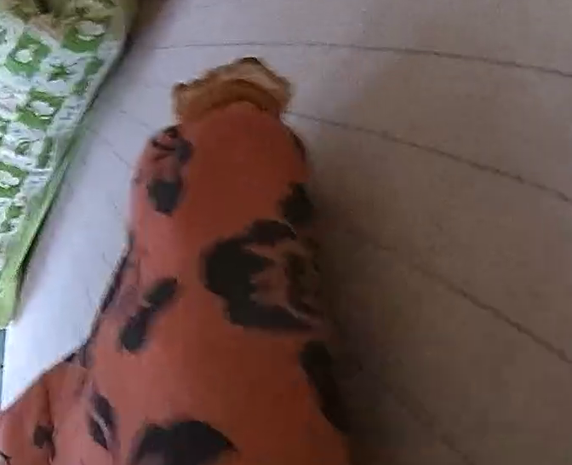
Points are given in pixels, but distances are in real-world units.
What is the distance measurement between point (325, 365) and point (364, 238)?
6.1cm

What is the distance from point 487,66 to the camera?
5.96 inches

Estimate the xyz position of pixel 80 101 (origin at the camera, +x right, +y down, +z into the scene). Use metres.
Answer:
(-0.202, -0.143, 0.498)

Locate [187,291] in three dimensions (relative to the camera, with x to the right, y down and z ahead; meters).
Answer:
(-0.024, 0.014, 0.124)

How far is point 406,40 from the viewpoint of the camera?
0.615ft

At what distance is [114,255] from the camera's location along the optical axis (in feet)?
1.256

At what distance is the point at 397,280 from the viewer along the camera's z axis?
0.155 m

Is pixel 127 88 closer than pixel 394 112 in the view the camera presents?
No

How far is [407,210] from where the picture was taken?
160 millimetres

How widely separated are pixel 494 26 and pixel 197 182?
0.352 feet

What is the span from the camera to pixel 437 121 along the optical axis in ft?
0.530

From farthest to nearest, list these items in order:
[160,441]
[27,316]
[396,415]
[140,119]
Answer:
[27,316], [140,119], [396,415], [160,441]

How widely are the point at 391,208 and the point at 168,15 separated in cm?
39.3

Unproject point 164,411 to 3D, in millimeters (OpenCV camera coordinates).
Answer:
(-27, 40, 111)

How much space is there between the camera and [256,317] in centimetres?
11.9

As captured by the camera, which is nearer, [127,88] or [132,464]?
[132,464]

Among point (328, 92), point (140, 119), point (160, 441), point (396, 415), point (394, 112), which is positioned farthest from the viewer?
point (140, 119)

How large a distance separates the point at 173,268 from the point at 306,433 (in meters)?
0.053

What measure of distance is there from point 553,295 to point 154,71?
15.65 inches

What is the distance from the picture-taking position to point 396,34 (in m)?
0.193

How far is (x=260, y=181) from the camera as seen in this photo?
0.474ft

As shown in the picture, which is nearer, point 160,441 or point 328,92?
point 160,441

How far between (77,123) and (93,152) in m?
0.041
